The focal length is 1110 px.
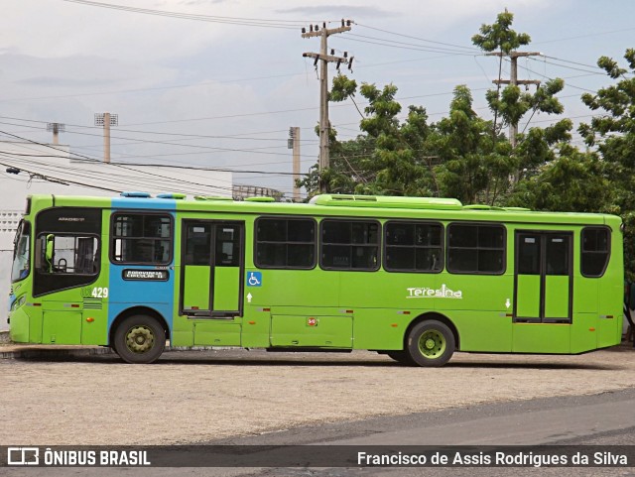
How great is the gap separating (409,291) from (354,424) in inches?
363

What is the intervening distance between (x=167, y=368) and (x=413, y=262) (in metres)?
5.37

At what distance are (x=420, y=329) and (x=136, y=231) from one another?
5860mm

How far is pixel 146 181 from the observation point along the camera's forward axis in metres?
65.2

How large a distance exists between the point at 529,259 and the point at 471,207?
5.12ft

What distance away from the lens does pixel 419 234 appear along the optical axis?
22062 millimetres

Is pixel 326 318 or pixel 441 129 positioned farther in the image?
pixel 441 129

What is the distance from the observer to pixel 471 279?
22.1 m

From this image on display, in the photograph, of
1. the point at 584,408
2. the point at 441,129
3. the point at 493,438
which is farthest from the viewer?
the point at 441,129

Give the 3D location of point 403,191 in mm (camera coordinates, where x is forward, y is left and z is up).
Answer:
(31422, -2435, 1323)

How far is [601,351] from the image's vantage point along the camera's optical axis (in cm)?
2820

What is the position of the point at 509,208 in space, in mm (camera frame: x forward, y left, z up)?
(22609, -3919, 608)

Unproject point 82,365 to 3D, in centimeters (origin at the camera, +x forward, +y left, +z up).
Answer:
(2025, 429, -232)

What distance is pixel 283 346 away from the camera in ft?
69.6

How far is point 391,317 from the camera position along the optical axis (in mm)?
21828

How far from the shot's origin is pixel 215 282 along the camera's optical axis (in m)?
21.1

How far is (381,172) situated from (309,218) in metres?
10.00

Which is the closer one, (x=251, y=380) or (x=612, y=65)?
(x=251, y=380)

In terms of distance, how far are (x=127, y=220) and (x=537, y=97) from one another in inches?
584

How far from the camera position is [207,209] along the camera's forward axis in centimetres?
2133

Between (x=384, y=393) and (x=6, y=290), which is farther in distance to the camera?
(x=6, y=290)

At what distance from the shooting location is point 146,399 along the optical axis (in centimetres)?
1475

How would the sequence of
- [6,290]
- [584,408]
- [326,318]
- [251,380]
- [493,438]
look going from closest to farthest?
1. [493,438]
2. [584,408]
3. [251,380]
4. [326,318]
5. [6,290]
